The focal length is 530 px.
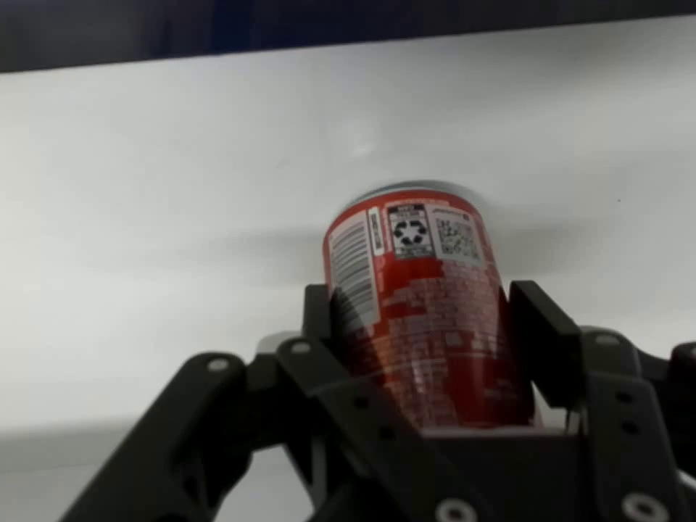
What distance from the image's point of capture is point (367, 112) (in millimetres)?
151

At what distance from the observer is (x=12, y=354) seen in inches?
9.19

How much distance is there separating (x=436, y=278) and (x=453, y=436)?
0.06 metres

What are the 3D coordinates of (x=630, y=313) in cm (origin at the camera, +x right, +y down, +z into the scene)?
(13.1, 2.4, 25.3)

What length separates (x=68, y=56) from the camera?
0.13 m

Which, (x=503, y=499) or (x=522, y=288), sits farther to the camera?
(x=522, y=288)

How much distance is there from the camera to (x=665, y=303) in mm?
247

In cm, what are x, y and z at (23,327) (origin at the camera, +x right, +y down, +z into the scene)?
(-13.7, 2.8, 21.8)

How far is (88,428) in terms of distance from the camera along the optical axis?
0.30 m

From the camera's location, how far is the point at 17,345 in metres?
0.23

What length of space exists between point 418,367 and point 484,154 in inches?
2.88

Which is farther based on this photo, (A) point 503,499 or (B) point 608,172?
(B) point 608,172

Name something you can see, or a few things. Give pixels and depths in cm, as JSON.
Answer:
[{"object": "soda can", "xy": [420, 289], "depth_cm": 14.7}]

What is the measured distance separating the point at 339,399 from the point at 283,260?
0.11 m

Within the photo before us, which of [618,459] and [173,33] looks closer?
[618,459]

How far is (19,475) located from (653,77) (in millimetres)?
423

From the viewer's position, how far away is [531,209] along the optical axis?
190 millimetres

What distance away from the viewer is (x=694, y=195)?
192 mm
